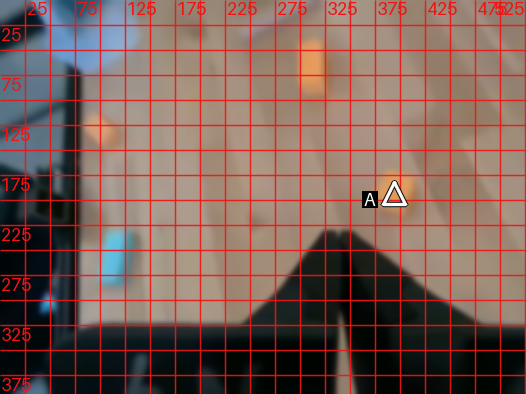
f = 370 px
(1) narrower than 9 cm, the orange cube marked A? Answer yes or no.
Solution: yes
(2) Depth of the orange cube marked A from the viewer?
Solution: 34.5 cm
